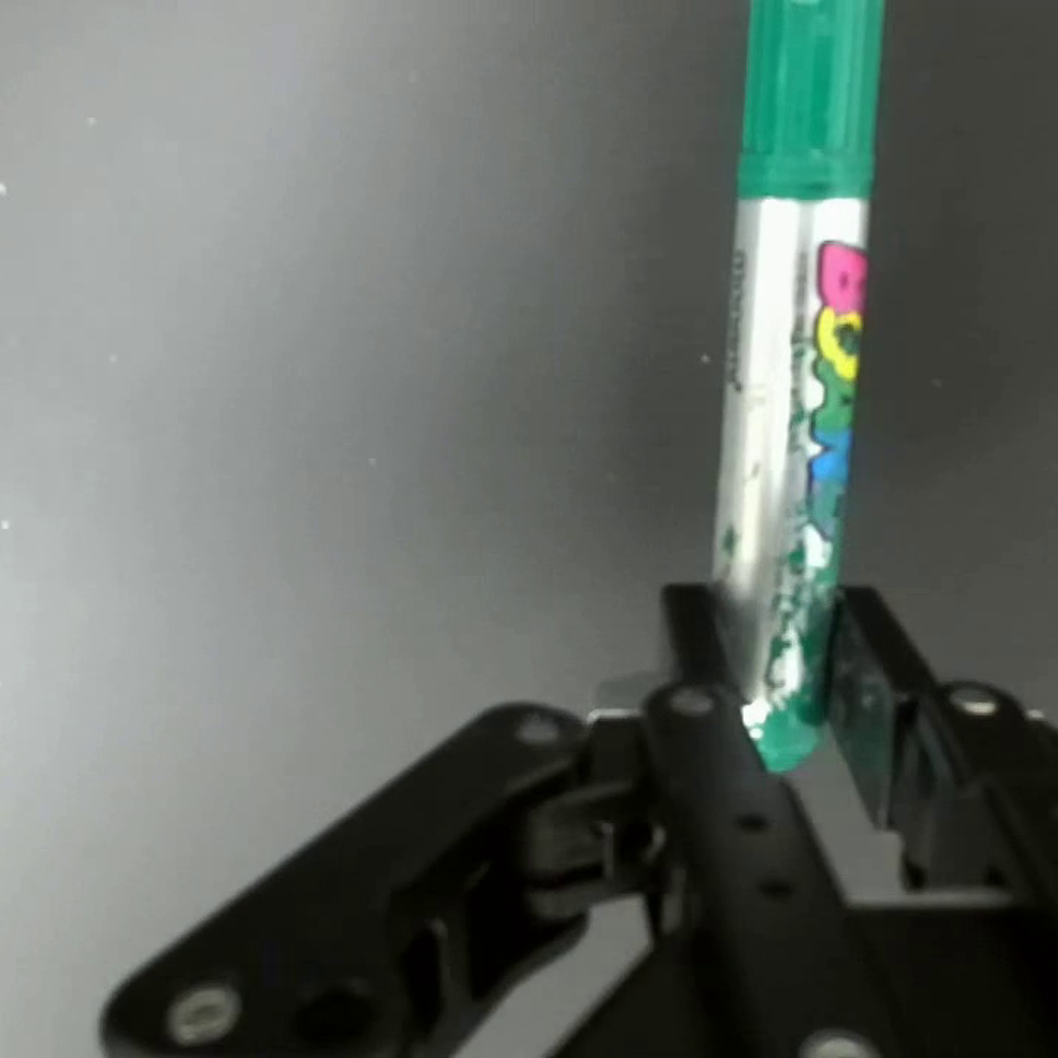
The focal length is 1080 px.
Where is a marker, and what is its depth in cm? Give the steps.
Location: (789, 276)
Opposite edges: (725, 378), (854, 387)
Size in pixels = sqrt((854 - 725)^2 + (387 - 378)^2) = 129 px
Physical size: about 1.8 cm
Depth = focal length * physical size / size in pixels = 1080 * 1.8 / 129 = 15.1 cm
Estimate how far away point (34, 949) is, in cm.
29.1
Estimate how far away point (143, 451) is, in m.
0.219
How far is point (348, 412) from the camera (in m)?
0.214
